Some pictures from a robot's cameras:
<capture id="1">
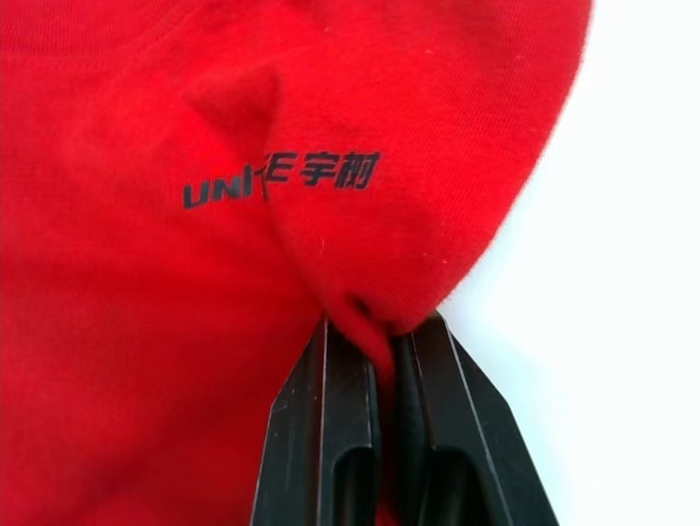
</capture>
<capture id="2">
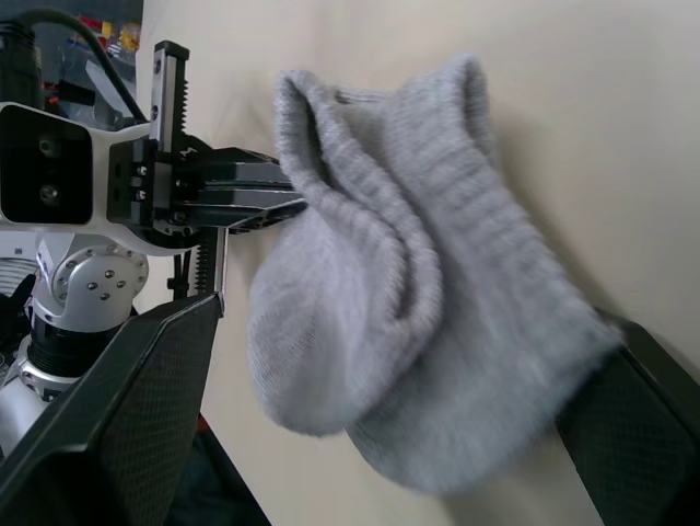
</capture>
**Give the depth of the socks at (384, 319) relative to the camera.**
About 78mm.

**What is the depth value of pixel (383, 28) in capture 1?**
It's roughly 85mm from the lens.

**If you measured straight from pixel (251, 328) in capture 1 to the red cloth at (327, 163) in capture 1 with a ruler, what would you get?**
Straight line: 41mm.

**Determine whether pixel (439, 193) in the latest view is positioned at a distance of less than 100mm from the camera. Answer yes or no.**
yes

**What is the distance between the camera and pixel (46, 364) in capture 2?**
About 286mm.

